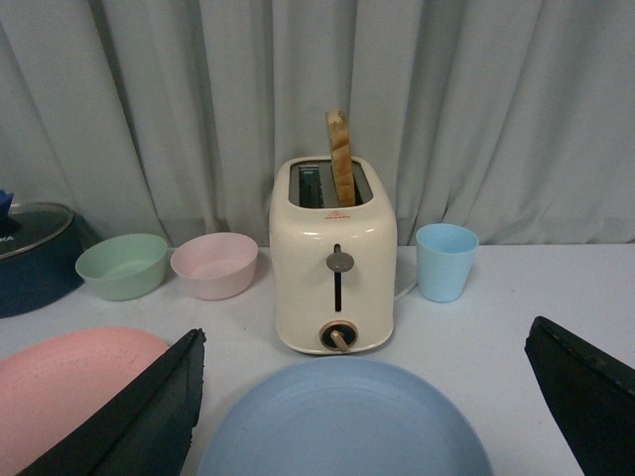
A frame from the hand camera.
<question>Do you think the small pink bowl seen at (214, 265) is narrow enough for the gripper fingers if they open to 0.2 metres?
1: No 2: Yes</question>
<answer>2</answer>
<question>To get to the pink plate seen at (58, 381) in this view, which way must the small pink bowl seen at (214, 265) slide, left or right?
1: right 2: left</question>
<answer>2</answer>
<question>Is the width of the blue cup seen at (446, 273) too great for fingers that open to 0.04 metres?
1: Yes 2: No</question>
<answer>1</answer>
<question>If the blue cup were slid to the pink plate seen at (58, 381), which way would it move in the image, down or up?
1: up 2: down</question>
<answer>2</answer>
